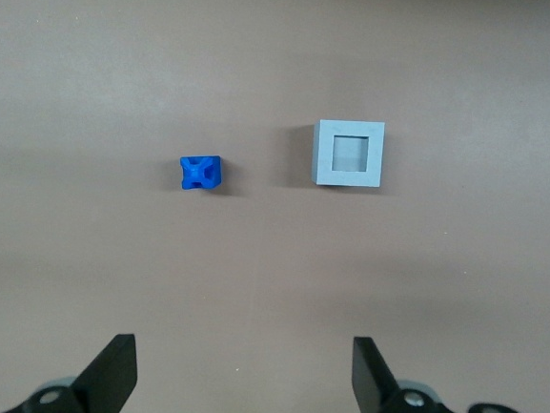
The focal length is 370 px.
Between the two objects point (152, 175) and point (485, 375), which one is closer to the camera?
point (152, 175)

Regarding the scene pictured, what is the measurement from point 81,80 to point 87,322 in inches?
15.70

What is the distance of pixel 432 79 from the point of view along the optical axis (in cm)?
58.1

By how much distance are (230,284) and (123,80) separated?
36.8 centimetres

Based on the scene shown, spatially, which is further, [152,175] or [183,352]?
[183,352]

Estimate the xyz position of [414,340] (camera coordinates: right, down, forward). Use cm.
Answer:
(24.3, 23.3, 63.7)

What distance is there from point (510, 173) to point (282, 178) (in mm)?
377

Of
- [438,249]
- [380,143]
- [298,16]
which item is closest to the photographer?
[380,143]

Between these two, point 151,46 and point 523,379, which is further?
point 523,379

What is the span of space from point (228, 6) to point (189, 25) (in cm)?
6.6

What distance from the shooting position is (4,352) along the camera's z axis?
62.3 centimetres

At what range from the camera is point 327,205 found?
60.4cm

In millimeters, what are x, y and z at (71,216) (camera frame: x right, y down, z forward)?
(-333, 16, 596)

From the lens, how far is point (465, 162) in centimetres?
59.9

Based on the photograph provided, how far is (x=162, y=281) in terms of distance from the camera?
0.614 meters

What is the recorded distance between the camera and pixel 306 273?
2.027 feet

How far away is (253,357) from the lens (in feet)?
2.084

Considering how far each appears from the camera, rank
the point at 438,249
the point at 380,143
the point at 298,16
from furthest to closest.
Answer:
the point at 438,249
the point at 298,16
the point at 380,143

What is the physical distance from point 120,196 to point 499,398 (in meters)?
0.752

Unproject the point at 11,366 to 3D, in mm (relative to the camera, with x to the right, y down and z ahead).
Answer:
(-456, 278, 627)

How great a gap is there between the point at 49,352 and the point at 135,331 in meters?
0.156

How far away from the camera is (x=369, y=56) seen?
0.574 metres

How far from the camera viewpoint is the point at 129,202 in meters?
0.596
